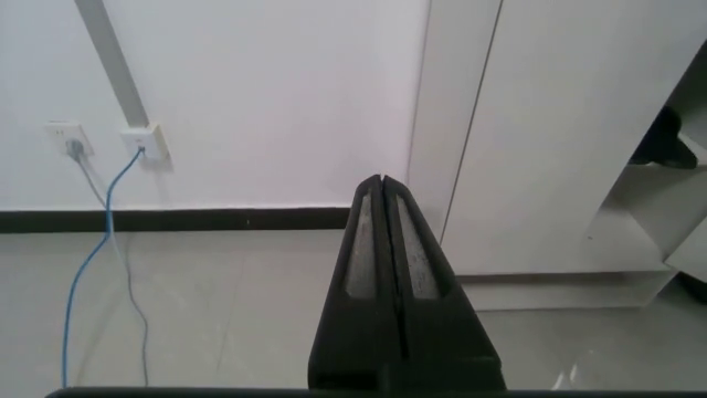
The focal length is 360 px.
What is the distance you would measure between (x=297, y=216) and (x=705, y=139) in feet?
2.561

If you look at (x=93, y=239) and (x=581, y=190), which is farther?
(x=93, y=239)

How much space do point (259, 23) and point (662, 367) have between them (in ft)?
3.182

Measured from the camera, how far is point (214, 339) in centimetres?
68.9

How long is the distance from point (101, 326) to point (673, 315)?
1173 mm

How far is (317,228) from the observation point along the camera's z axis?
2.888 feet

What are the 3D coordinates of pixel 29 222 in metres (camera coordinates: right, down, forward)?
(-0.745, 0.041, 0.831)

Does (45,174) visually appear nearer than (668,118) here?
No

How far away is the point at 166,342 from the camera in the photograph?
68.4cm

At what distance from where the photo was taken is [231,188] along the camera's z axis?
2.660ft

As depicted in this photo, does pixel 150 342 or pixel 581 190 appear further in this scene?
pixel 150 342

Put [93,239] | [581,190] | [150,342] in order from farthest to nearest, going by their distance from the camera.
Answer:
[93,239]
[150,342]
[581,190]

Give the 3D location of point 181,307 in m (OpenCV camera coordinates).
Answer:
(-0.345, 0.209, 0.734)

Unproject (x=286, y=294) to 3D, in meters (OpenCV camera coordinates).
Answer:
(-0.137, 0.188, 0.762)

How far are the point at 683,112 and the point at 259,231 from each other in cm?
88.5

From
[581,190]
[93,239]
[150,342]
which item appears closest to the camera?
[581,190]

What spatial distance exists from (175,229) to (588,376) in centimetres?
91.8

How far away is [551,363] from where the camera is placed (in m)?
0.682

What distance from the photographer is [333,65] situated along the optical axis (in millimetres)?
655

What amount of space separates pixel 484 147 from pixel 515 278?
0.417 meters

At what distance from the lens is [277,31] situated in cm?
61.6

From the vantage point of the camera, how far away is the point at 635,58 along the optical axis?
1.340ft

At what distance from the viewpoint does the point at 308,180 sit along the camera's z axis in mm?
808
